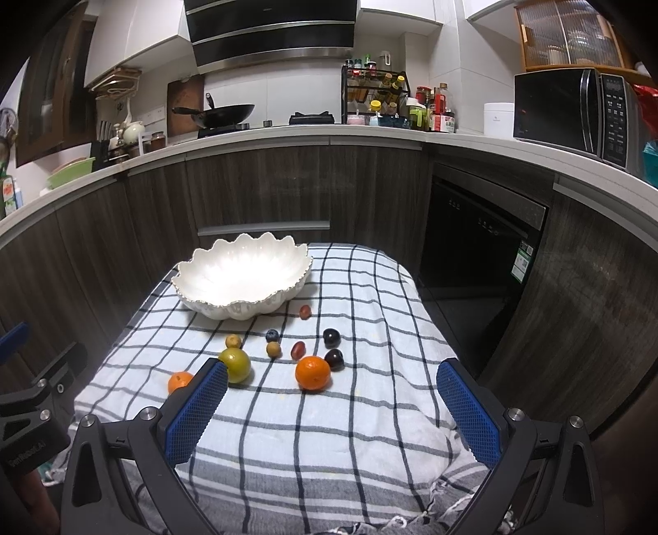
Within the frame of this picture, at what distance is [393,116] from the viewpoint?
86.8 centimetres

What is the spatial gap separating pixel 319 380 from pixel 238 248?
15.95 inches

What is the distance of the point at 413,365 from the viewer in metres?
0.330

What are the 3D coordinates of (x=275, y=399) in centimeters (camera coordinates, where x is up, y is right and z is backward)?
(-14.6, -7.2, -29.4)

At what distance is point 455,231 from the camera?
2.405ft

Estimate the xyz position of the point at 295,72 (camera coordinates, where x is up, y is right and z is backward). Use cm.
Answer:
(117.9, -20.5, -103.1)

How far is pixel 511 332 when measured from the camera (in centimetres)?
46.3

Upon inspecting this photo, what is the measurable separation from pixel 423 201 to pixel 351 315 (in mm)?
724

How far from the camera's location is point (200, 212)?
0.937 m

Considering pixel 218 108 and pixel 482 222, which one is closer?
pixel 482 222

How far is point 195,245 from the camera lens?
1.014 m

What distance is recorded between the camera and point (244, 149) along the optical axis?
811mm

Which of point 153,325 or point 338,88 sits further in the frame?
point 338,88

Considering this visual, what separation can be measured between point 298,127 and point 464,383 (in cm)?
91.3

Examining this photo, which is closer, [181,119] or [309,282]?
[309,282]

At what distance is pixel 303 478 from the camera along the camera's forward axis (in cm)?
20.5

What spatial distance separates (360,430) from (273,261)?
1.379 feet

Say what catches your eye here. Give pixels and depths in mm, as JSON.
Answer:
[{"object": "empty white wavy bowl", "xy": [243, 274], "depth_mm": 555}, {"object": "checked cloth", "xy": [370, 432], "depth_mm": 251}, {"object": "little round fruits", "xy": [313, 373], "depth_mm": 294}]
